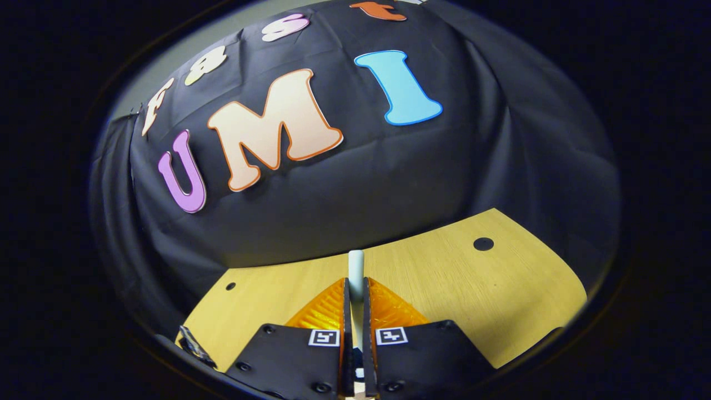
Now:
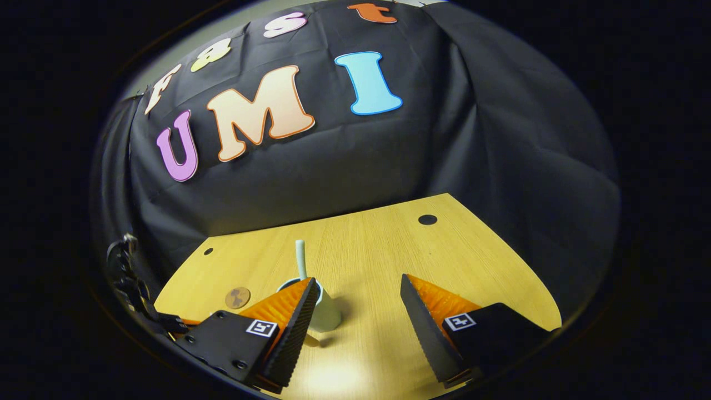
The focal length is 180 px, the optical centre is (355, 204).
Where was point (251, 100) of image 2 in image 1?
[260, 113]
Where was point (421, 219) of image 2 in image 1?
[476, 244]
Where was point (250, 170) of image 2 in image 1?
[270, 200]
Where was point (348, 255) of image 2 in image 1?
[403, 299]
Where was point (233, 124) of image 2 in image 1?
[241, 145]
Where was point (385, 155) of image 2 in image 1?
[429, 172]
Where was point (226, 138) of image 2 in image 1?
[236, 163]
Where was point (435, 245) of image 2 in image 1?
[498, 274]
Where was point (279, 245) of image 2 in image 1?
[314, 281]
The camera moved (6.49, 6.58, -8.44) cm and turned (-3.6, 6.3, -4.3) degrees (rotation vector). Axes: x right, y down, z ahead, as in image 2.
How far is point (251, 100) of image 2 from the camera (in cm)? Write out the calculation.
Same point in image 1: (260, 113)
Lens distortion: too large to triangulate
Depth ≈ 42.0 cm
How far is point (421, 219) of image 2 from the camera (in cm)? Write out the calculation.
Same point in image 1: (476, 244)
Lens distortion: too large to triangulate
Depth ≈ 49.6 cm
